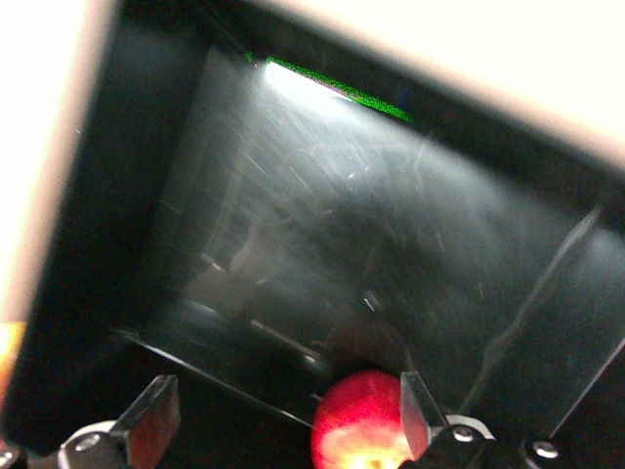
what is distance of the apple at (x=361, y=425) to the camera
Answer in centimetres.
~21.9 cm
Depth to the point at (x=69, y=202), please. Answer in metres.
~0.185 m
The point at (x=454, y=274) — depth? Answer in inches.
~9.4 in
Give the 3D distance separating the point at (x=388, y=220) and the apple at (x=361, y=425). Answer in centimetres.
~12.2 cm
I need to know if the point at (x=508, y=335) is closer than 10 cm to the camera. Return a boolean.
false
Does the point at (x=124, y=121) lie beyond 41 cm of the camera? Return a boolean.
false
